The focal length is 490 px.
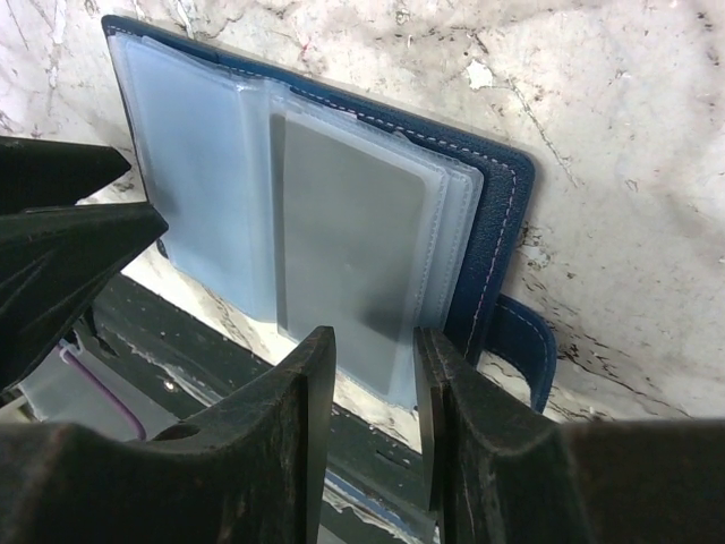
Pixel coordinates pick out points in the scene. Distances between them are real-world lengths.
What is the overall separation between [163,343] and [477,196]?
0.256 metres

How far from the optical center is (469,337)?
5.54 inches

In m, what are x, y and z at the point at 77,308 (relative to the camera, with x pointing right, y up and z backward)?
(-0.102, -0.013, -0.183)

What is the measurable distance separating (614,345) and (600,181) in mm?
44

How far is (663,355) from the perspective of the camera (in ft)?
0.374

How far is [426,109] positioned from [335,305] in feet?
0.240

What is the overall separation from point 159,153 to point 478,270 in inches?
5.03

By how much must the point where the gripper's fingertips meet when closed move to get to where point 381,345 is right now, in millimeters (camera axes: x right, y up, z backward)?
(2, -5, -13)

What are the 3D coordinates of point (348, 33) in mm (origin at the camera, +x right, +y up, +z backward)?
(-3, 60, -125)

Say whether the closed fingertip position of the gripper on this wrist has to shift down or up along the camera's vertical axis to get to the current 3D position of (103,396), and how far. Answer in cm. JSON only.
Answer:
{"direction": "down", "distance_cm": 9.4}

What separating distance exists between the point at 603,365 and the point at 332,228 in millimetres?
86

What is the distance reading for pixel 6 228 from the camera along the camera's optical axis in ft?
0.506

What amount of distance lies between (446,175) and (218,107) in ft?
0.261

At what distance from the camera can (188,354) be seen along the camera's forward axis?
0.979ft

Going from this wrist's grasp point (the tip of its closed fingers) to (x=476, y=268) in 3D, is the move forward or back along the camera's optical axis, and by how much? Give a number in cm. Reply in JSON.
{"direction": "back", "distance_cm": 2.1}

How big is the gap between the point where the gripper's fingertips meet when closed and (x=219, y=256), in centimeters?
8.0

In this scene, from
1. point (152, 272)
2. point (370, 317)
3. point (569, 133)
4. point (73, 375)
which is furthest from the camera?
point (73, 375)

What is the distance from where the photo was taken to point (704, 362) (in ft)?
0.355

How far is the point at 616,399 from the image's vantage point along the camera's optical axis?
0.421 feet

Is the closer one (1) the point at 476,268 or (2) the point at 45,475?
(2) the point at 45,475

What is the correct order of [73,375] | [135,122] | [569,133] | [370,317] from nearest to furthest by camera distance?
[569,133]
[370,317]
[135,122]
[73,375]

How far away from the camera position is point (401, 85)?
123 mm

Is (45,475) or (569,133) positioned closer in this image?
(45,475)

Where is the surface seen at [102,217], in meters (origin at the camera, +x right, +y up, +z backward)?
(-0.088, 0.019, -0.172)

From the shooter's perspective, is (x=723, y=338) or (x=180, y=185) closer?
(x=723, y=338)

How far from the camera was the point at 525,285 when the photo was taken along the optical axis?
12.9 centimetres

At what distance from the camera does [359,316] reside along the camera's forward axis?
16.1 cm
